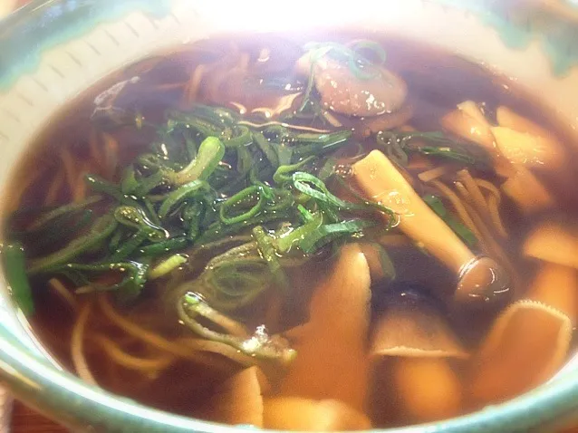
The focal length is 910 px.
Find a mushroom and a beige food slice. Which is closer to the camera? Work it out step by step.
Mushroom: at (353, 85), depth ≈ 29.2 cm
Beige food slice: at (335, 336), depth ≈ 22.2 cm
Depths: 22.2 < 29.2
Closer: beige food slice
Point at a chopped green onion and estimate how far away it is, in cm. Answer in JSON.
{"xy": [167, 266], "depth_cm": 22.9}
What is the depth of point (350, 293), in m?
0.228
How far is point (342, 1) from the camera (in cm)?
32.7
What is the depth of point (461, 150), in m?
0.272
